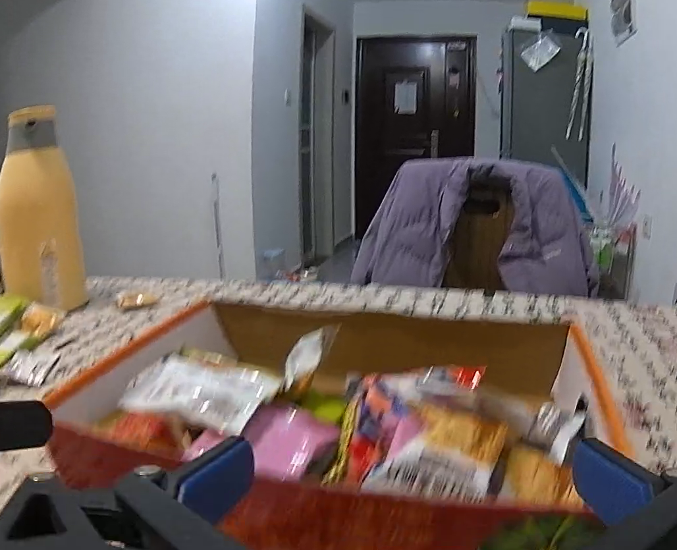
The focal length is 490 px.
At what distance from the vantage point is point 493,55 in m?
4.218

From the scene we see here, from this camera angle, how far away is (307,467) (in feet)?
0.819

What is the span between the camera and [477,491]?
0.184 meters

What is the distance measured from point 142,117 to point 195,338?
9.610ft

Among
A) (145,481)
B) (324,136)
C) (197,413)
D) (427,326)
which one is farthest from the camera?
(324,136)

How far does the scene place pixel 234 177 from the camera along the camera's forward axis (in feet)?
9.311

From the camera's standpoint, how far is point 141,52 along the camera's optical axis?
278.4cm

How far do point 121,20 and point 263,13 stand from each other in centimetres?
102.0

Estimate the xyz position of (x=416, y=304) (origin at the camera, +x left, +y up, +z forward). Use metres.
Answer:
(-0.102, -0.039, 0.639)

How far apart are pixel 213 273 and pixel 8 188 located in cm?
244.4

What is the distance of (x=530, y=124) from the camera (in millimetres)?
2773

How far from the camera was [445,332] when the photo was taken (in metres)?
0.387

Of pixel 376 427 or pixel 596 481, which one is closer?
pixel 596 481

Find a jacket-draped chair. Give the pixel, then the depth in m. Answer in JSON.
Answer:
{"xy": [480, 233], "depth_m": 1.187}

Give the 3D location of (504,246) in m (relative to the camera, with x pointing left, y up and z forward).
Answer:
(-0.401, 0.074, 1.150)

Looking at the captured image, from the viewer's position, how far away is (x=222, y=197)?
2883 mm

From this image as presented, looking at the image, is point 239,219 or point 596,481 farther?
point 239,219

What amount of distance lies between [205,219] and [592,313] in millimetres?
2652
